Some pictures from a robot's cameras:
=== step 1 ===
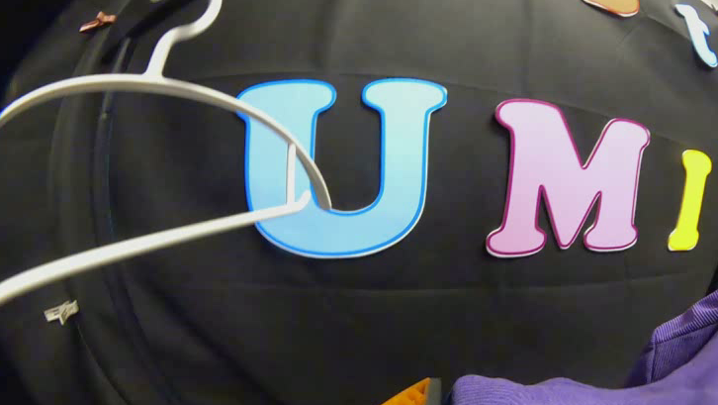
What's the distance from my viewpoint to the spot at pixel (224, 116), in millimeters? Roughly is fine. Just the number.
466
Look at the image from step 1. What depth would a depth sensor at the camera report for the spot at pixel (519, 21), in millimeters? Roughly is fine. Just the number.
433
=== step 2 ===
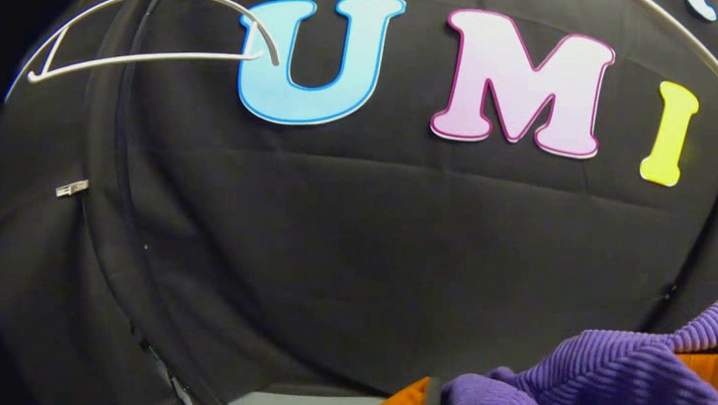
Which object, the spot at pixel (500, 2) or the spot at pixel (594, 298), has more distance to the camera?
spot at pixel (594, 298)
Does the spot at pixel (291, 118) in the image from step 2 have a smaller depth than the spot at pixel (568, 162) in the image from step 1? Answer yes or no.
no
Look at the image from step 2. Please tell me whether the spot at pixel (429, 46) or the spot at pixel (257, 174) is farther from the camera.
spot at pixel (257, 174)
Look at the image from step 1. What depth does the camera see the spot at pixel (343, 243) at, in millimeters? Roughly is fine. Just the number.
463
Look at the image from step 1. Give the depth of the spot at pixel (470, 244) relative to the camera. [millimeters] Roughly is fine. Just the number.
466
